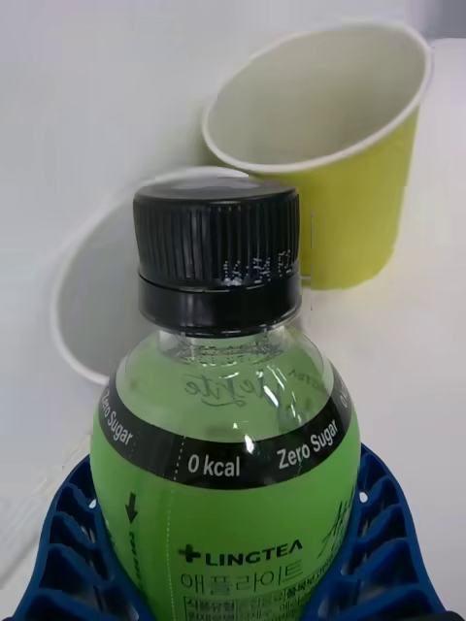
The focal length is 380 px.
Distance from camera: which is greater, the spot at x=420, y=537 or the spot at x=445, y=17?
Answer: spot at x=445, y=17
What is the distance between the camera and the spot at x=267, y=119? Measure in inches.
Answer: 17.4
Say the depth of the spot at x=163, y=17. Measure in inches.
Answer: 12.9
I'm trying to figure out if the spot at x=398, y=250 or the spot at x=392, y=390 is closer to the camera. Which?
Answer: spot at x=392, y=390
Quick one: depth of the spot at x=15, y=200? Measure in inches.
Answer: 11.6
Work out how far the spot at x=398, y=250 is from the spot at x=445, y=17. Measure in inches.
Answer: 19.1
